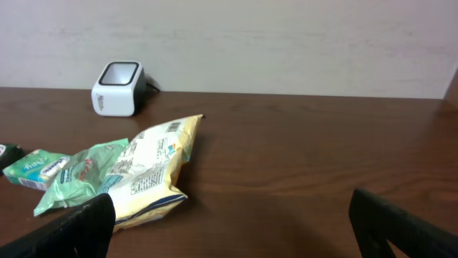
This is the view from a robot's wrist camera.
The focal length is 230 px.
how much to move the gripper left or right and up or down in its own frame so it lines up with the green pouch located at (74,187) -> Left: 18.3 cm and down: 10.7 cm
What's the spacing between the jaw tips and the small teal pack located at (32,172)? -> 33.5 cm
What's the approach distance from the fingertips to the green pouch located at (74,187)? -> 14.7 cm
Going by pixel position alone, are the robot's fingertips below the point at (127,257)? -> No
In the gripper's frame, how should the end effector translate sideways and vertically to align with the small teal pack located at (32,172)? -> Left: 26.0 cm and down: 11.0 cm
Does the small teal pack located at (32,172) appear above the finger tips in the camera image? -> Yes
